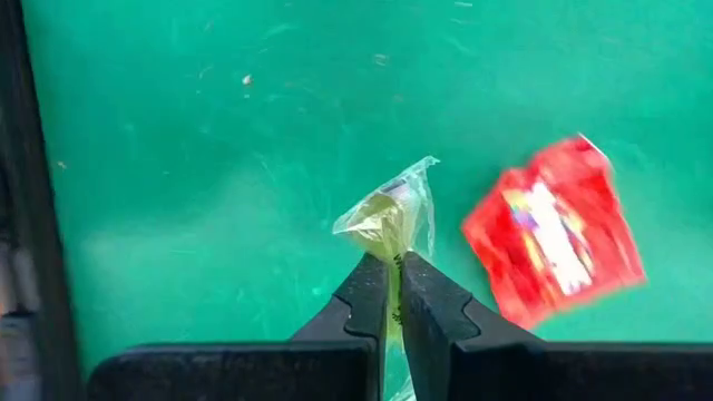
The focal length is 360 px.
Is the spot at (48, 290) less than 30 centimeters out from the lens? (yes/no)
Yes.

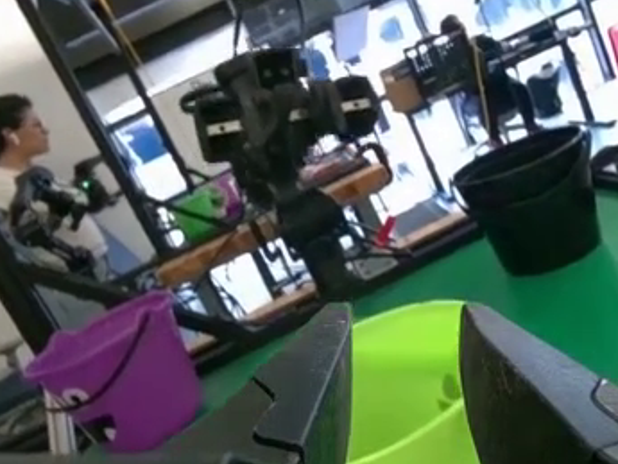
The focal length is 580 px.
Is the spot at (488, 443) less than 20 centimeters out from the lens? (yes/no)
Yes.

